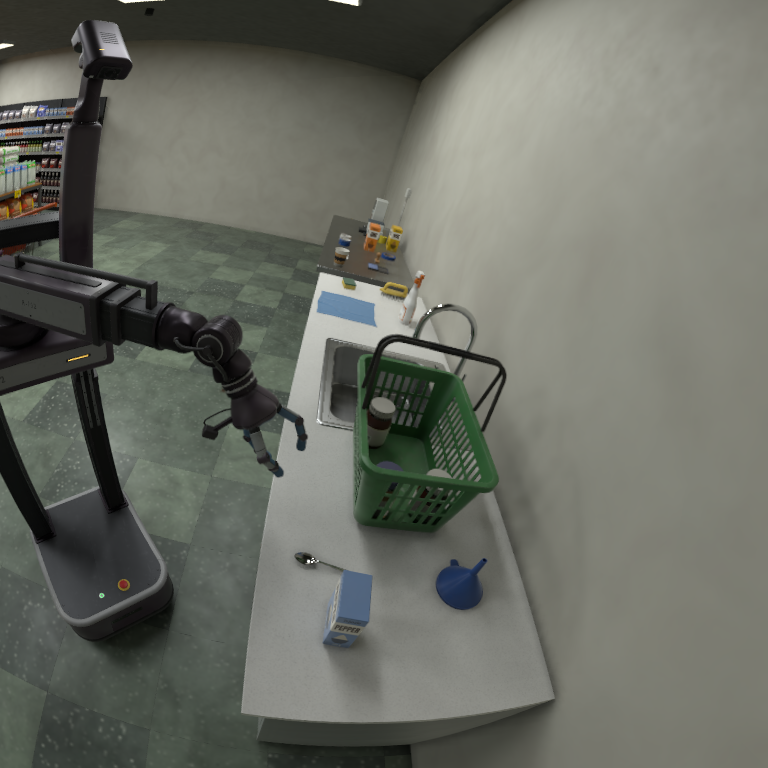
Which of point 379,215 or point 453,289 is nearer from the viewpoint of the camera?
point 453,289

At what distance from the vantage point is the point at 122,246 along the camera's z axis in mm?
3982

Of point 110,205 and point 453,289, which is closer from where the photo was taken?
point 453,289

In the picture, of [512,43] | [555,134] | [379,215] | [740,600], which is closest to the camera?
[740,600]

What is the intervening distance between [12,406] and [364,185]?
5.38 meters

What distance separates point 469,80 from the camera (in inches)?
85.00

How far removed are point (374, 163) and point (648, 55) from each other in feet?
17.73

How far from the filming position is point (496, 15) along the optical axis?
177.0 cm

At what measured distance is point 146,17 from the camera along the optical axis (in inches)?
101.27

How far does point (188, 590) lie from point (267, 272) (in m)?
3.80

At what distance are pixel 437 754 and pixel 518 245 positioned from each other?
1756mm

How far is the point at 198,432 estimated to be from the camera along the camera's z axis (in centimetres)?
210.5

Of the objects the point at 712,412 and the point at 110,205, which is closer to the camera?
the point at 712,412

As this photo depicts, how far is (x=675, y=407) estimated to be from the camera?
54.5 centimetres

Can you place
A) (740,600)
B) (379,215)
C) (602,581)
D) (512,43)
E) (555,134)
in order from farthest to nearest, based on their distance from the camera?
1. (379,215)
2. (512,43)
3. (555,134)
4. (602,581)
5. (740,600)

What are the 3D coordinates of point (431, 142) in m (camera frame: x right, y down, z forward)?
(0.418, -2.124, 2.982)

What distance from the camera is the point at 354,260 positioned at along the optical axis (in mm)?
2604

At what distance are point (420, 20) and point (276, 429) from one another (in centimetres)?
351.1

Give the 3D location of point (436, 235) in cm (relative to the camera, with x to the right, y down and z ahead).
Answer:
(32.0, -90.6, 226.1)

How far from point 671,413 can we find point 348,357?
1.21m

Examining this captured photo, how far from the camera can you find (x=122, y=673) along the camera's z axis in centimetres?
94.5

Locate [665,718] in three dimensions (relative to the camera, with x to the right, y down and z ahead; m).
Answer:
(0.444, 0.528, 0.338)

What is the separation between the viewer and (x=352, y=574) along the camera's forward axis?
1.962 ft
